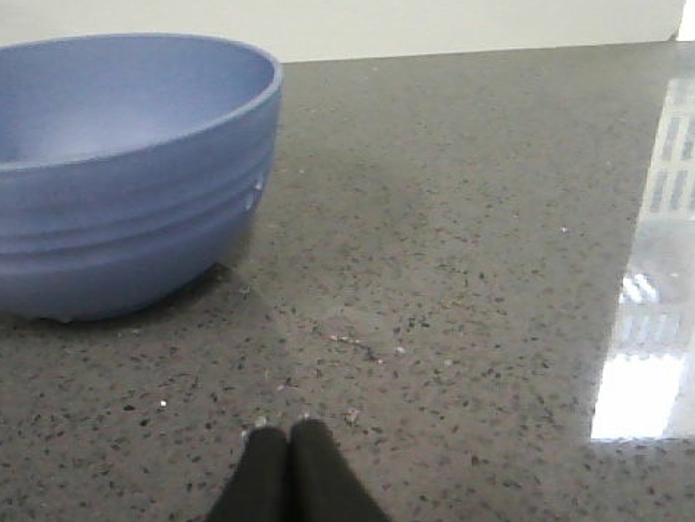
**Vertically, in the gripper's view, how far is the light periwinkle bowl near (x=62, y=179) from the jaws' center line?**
3.1 cm up

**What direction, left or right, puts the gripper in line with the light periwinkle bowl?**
Left

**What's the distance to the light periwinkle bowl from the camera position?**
18.4 cm

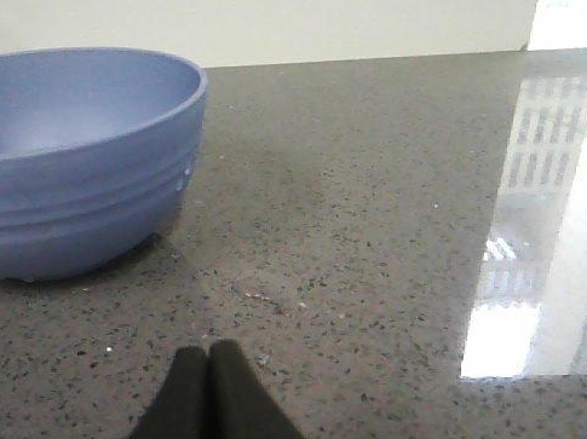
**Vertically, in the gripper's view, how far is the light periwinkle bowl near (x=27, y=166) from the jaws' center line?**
2.3 cm up

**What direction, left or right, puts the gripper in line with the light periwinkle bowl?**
Left

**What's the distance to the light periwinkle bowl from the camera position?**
18.8 cm

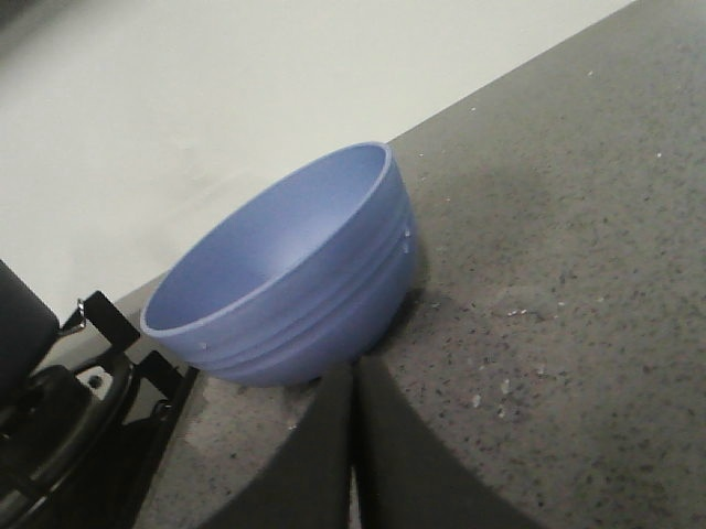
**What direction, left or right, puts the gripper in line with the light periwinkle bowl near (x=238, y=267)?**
Left

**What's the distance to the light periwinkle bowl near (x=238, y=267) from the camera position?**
33.0 cm

